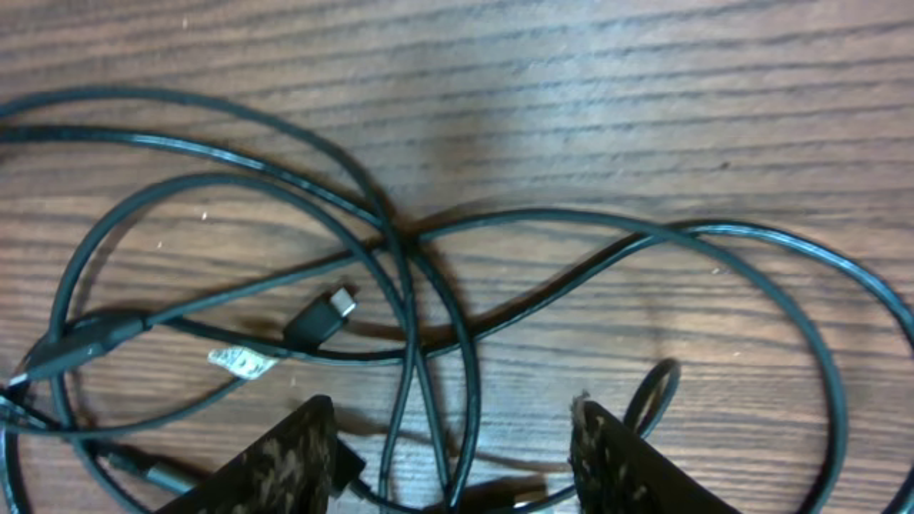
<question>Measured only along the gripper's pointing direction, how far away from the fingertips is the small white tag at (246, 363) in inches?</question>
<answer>2.3 inches.</answer>
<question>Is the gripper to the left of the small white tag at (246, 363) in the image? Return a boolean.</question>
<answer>False</answer>
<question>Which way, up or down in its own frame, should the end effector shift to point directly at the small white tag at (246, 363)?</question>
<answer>Down.</answer>
